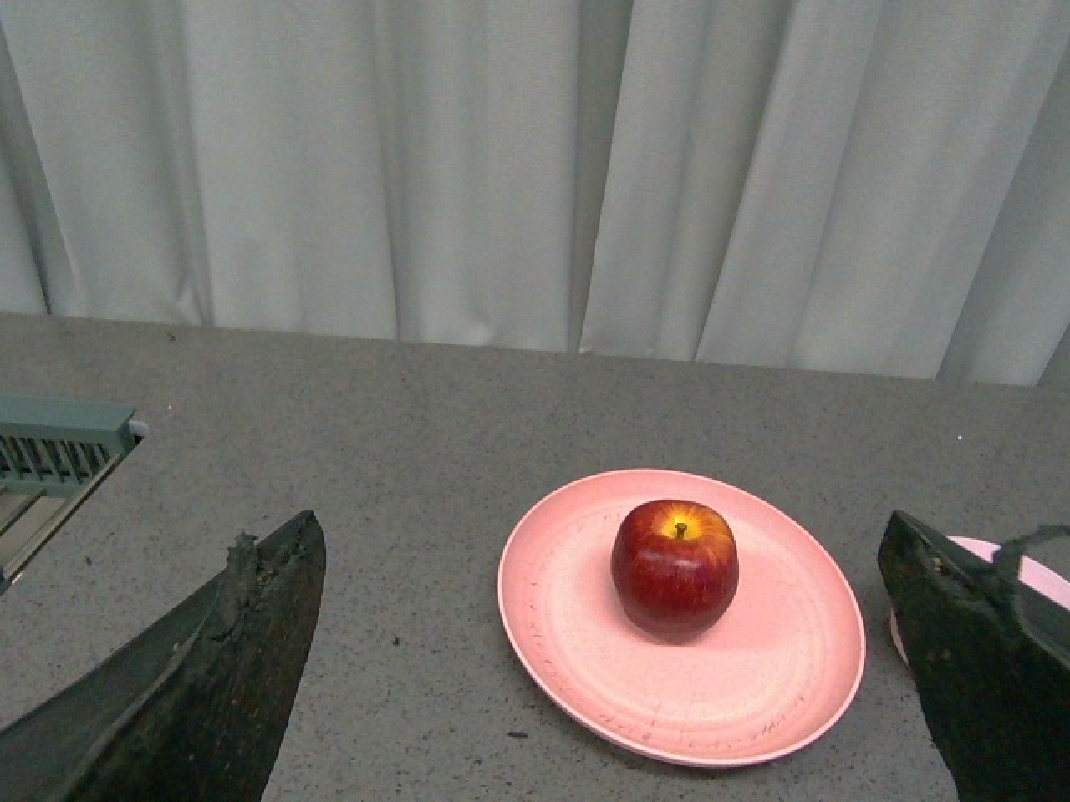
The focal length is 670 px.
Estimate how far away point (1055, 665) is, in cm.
6.8
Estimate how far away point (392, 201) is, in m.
0.66
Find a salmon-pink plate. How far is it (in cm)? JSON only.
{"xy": [759, 685], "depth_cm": 39.4}
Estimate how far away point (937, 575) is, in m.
0.09
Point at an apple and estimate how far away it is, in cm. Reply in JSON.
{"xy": [674, 563], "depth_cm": 38.1}
